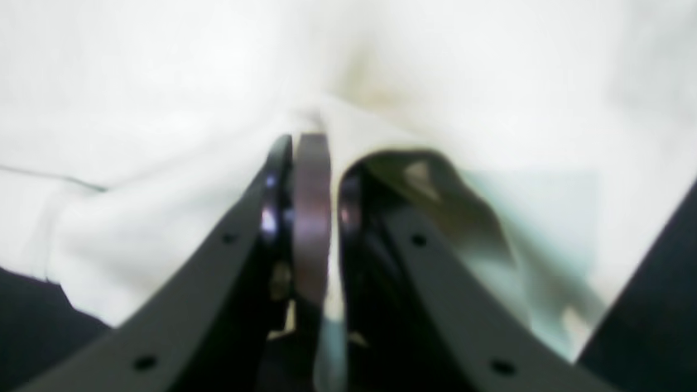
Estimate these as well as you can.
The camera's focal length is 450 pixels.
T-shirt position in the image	(x=122, y=30)
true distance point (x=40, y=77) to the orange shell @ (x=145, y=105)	Orange shell not found.
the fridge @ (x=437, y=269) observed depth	Can't see any fridge.
